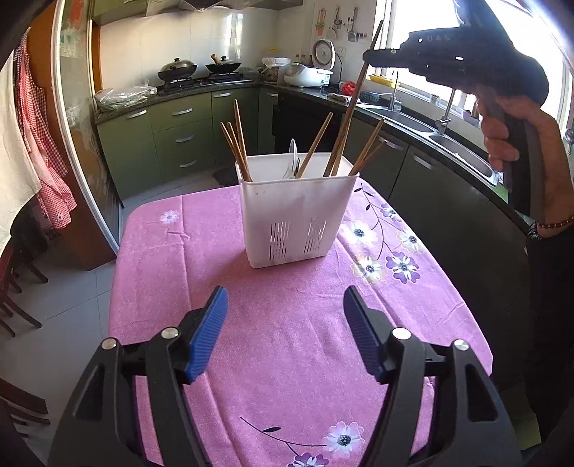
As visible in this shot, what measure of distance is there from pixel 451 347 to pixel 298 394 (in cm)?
21.1

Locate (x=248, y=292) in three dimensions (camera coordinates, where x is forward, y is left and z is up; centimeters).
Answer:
(30.7, 5.2, -8.1)

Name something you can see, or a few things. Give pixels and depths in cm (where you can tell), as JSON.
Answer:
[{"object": "white spoon", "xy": [293, 150]}, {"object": "pink floral tablecloth", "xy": [287, 359], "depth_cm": 24.3}, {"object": "white utensil holder", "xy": [294, 216], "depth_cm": 27.1}]

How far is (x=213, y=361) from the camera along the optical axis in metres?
0.23

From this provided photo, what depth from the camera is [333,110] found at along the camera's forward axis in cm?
100.7

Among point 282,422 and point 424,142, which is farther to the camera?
point 424,142

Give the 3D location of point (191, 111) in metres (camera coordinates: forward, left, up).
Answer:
(1.315, 0.673, 0.893)

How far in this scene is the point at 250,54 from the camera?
1.61 metres

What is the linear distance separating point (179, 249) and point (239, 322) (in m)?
0.17

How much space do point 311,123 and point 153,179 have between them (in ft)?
4.16

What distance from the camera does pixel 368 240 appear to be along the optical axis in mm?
398

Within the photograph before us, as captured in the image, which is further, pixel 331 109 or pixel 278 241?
pixel 331 109

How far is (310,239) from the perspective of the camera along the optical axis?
1.034 feet

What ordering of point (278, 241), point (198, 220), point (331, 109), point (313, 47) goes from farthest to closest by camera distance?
point (313, 47)
point (331, 109)
point (198, 220)
point (278, 241)

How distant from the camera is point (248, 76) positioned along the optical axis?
167.6 centimetres

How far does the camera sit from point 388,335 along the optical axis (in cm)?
7.8

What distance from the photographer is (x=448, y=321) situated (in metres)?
0.28

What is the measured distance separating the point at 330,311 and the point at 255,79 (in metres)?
1.86
